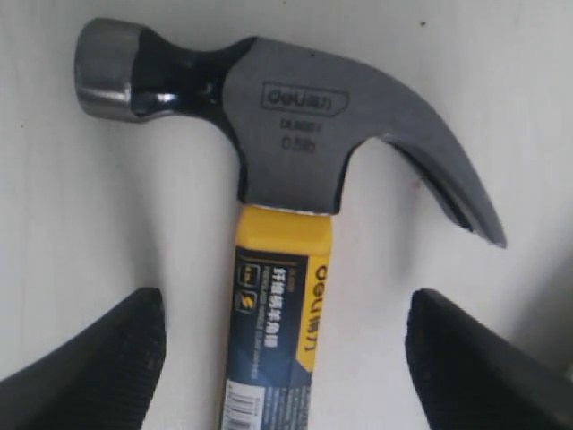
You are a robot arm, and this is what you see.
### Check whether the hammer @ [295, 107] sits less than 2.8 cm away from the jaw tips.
no

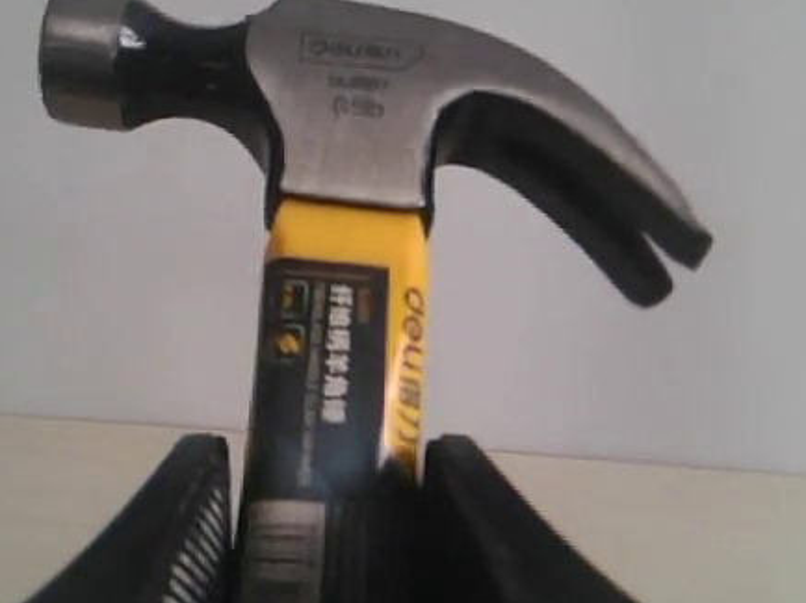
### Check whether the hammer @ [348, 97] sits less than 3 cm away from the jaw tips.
no

